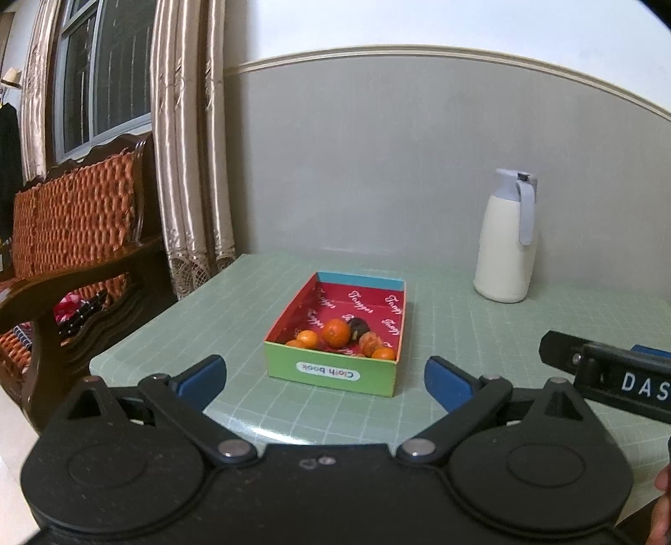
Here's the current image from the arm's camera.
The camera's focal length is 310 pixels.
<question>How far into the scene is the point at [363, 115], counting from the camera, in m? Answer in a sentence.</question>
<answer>That's 0.662 metres.</answer>
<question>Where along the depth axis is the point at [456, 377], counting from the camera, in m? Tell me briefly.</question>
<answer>Close to 0.110 metres.</answer>
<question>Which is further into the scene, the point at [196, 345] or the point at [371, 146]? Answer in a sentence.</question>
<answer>The point at [371, 146] lies farther out.</answer>
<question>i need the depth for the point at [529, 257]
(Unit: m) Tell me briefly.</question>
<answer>Close to 0.528 metres.</answer>
